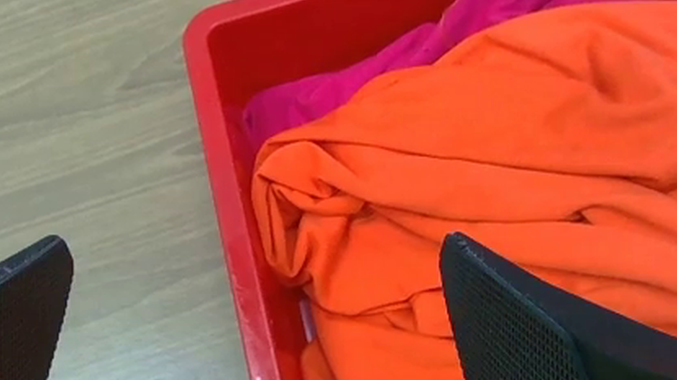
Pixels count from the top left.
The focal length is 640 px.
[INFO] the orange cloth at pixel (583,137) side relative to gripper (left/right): Right.
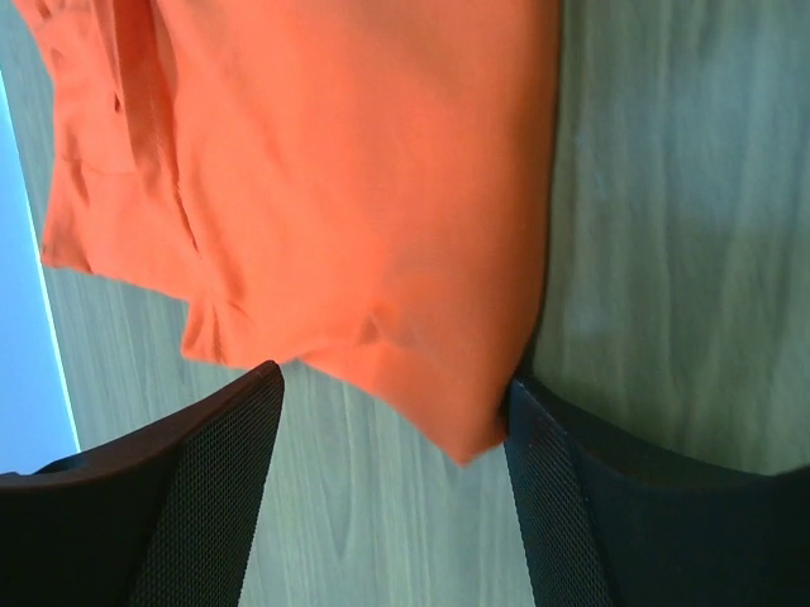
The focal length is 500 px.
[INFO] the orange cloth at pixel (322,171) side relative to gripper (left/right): Left.
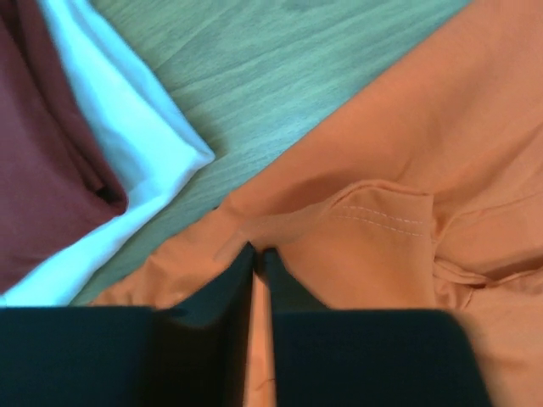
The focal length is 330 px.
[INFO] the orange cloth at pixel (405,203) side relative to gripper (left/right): Right.
